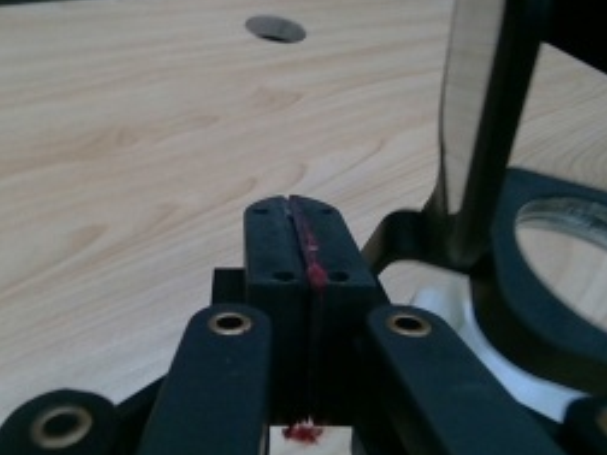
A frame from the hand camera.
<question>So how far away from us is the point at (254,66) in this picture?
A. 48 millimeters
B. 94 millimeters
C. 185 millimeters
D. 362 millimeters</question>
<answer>D. 362 millimeters</answer>
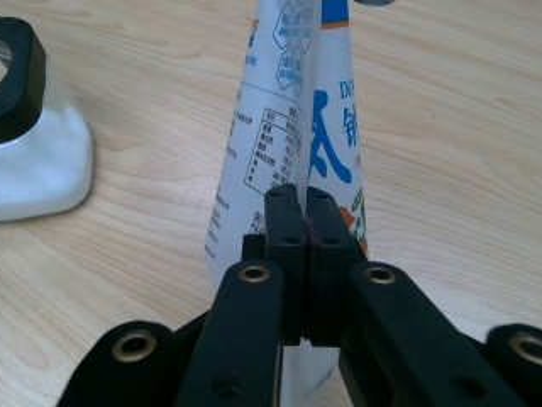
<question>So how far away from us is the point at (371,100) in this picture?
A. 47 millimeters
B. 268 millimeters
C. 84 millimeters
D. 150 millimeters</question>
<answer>B. 268 millimeters</answer>
